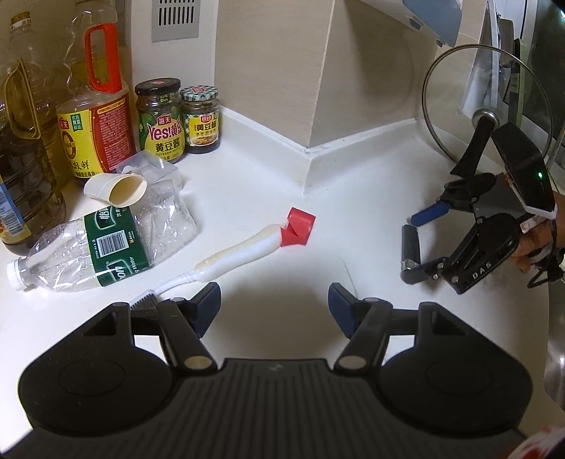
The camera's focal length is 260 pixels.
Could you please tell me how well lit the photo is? The photo is brightly and fairly evenly lit, with the white surface clearly visible.
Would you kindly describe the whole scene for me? A white countertop runs along a tiled wall, with bottles and jars gathered on the left and a crumpled clear bottle with a green label lying on its side. A slim white tool and a small red item rest near the middle. On the right, a black robotic gripper is close to a small dark object, while another black gripper fills the bottom of the view.
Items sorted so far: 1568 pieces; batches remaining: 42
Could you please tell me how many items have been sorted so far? 1568 pieces
How much farther from the viewer is point x=224, y=158 than point x=177, y=175 in centimeters? Number only. 8.3
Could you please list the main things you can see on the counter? Bottles, two jars, a small cup, a white-handled brush-like tool, a red item and a small dark object.
